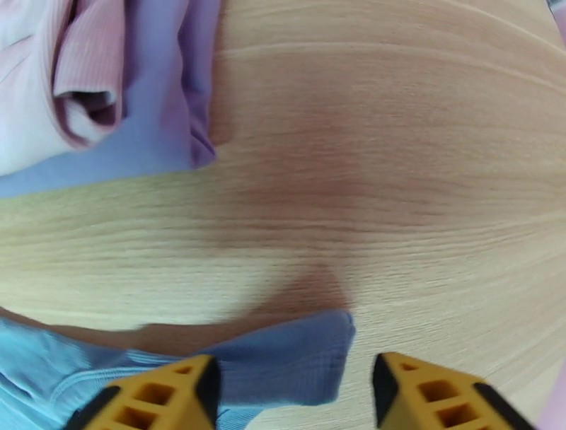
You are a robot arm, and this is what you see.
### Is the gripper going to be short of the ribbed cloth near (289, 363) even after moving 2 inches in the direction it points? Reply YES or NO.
NO

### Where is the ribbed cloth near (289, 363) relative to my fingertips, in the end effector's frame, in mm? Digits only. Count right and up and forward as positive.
-4, -20, 18

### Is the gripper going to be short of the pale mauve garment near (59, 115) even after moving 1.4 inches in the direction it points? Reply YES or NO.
NO

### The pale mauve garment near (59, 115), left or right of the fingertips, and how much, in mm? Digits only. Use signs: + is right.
-75

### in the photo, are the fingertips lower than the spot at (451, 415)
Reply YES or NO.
NO

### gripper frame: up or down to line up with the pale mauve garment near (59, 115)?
up

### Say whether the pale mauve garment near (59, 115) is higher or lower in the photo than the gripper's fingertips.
higher

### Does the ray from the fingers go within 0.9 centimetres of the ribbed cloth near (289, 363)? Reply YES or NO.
NO

